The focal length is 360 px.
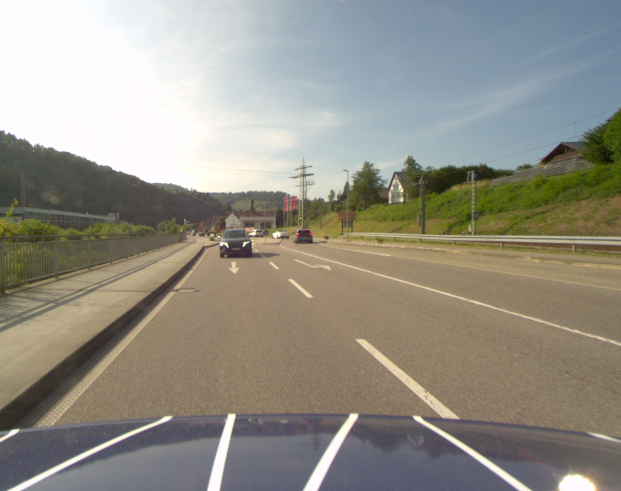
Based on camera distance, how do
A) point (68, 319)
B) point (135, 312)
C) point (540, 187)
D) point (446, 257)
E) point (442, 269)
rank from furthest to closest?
point (540, 187), point (446, 257), point (442, 269), point (135, 312), point (68, 319)

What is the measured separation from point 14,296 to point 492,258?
60.1ft

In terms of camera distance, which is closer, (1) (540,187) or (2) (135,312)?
(2) (135,312)

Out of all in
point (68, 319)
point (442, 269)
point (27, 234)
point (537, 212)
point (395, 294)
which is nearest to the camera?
point (68, 319)

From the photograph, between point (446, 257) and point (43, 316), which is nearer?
point (43, 316)

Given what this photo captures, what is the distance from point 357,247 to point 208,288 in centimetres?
1884

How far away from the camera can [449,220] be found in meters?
53.2

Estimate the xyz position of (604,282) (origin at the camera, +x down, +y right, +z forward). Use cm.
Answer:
(93, 752, 1163)

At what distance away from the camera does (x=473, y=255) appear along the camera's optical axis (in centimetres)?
1961

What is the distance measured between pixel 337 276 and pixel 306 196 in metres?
57.4

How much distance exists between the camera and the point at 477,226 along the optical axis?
4375 cm

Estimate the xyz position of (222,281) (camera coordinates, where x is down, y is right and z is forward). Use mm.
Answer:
(1169, -2931, 11425)

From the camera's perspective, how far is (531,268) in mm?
14901

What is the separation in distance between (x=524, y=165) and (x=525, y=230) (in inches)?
941

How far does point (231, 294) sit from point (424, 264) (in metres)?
9.62

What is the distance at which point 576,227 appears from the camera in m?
31.1

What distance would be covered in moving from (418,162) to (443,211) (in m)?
30.2

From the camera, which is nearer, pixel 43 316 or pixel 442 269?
pixel 43 316

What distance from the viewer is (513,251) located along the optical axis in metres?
20.6

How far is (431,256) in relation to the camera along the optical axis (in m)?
20.1

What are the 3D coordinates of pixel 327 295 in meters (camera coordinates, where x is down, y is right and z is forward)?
(1.21, 0.28, 9.18)

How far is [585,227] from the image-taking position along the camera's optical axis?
1198 inches

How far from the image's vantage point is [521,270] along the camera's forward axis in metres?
14.2
